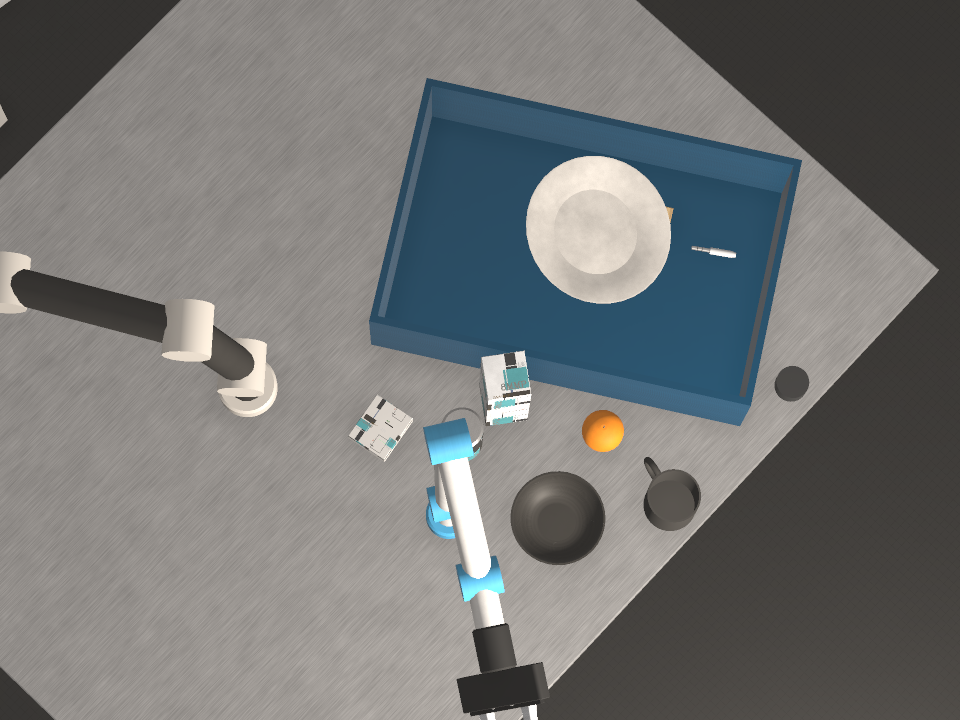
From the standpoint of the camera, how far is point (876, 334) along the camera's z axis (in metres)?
4.890

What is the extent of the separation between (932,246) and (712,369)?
1014 mm

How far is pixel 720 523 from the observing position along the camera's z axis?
5622 mm

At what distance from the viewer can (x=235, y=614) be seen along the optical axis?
4.782 meters

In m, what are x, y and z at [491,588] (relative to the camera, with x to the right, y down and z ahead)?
(0.016, 0.327, 4.387)

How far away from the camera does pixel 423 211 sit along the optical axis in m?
4.917

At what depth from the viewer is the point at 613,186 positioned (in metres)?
4.861

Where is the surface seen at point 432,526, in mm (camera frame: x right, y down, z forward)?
(-74, 260, 4781)

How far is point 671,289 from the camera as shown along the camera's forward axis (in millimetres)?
4897

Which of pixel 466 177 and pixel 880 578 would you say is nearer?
pixel 466 177

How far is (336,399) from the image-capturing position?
4855mm

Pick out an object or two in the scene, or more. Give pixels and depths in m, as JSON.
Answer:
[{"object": "mug", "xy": [670, 497], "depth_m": 4.827}, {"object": "plate", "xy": [598, 229], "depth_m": 4.846}]

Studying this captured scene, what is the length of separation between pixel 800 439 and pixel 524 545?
1032mm

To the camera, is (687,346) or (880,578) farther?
(880,578)

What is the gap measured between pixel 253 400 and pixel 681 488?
68.8cm

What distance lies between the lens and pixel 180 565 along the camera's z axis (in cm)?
479.7

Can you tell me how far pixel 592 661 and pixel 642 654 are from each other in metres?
0.092

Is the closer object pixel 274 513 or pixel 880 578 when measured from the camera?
pixel 274 513
